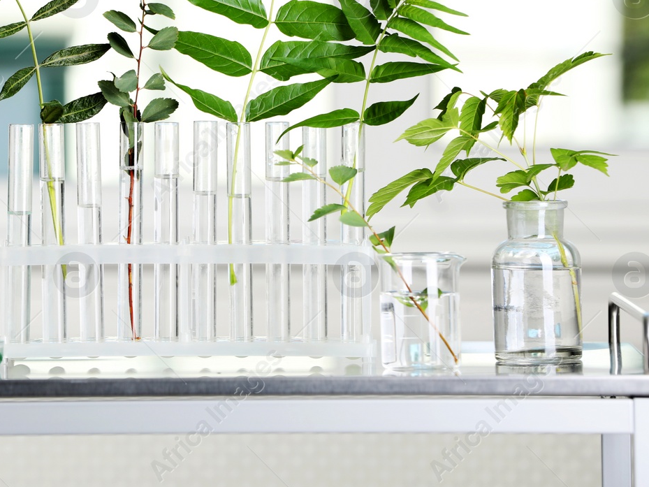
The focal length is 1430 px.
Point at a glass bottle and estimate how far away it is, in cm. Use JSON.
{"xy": [536, 286], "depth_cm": 79.6}
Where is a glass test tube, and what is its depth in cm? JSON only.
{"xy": [277, 230], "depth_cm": 82.4}
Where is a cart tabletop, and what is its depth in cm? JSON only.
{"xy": [232, 383], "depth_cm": 74.9}
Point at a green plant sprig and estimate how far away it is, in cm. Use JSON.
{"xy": [265, 19], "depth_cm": 84.7}
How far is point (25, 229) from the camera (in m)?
0.82
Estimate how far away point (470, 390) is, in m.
0.75
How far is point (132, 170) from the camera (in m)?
0.83
